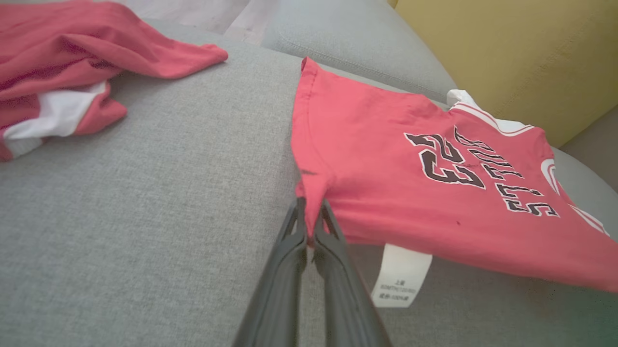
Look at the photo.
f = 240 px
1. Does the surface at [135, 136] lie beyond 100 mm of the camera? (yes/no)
yes
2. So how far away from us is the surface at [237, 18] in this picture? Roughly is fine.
approximately 1423 mm
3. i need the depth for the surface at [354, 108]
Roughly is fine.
approximately 293 mm
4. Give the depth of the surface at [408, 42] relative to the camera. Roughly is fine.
approximately 717 mm
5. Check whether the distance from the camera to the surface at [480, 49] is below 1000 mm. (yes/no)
yes
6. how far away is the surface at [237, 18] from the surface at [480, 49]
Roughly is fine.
approximately 1358 mm
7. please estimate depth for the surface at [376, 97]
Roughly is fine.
approximately 334 mm
